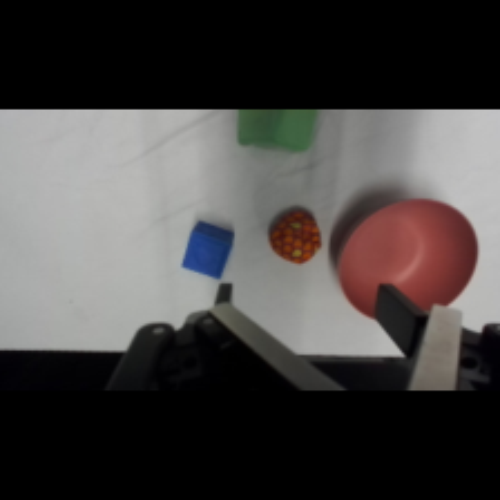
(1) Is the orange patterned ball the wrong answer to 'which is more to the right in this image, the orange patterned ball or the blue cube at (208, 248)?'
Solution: no
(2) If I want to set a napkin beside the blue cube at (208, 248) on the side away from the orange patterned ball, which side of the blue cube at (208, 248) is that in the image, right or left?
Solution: left
